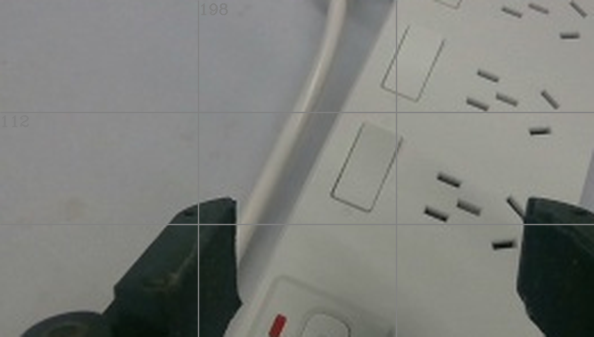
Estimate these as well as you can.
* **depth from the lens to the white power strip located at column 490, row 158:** 162 mm.
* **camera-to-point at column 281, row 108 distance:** 198 mm.
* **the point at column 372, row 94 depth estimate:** 171 mm.
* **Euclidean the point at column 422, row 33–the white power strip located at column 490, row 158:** 52 mm.
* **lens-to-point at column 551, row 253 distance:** 84 mm.
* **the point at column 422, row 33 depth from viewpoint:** 179 mm.
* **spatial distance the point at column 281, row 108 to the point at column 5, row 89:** 107 mm.
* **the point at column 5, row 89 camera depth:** 202 mm.
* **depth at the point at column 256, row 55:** 207 mm.
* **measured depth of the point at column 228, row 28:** 213 mm.
